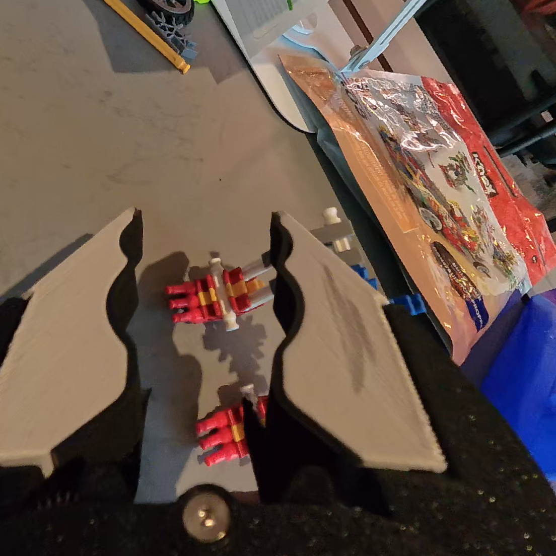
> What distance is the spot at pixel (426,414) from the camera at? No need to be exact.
8 cm
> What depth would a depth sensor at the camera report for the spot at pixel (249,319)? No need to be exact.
21 cm
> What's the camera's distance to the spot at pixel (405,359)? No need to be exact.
9 cm
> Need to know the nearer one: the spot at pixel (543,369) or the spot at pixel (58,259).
The spot at pixel (58,259)
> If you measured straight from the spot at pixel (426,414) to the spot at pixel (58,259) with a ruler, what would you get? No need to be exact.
14 cm
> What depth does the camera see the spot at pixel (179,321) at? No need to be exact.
17 cm
